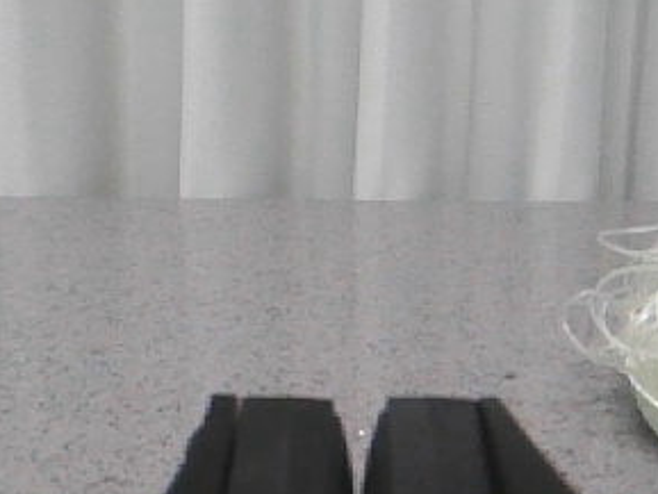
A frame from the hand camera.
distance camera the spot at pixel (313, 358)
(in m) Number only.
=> 0.502
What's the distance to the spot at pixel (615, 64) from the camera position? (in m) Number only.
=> 0.819
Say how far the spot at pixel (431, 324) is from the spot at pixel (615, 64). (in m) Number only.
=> 0.361
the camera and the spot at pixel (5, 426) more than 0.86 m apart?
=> No.
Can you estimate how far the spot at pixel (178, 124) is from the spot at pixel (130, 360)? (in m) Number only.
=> 0.339
